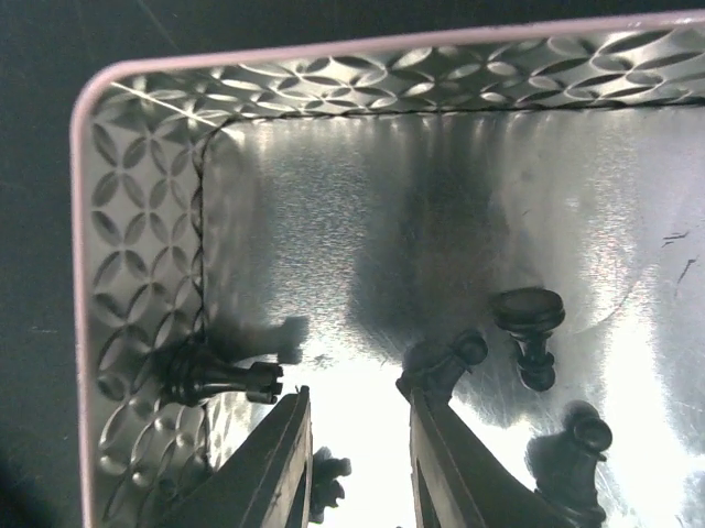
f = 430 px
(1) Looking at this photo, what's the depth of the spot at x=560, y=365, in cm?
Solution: About 10.9 centimetres
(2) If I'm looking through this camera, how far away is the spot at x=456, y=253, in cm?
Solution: About 11.3 centimetres
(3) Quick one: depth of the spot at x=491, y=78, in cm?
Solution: About 8.3 centimetres
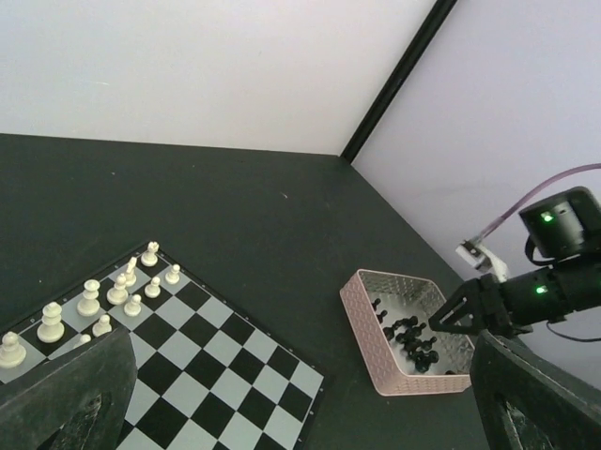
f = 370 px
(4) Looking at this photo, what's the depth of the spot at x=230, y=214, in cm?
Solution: About 58.4 centimetres
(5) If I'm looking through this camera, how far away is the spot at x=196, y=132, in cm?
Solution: About 69.6 centimetres
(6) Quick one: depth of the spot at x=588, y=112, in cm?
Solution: About 65.0 centimetres
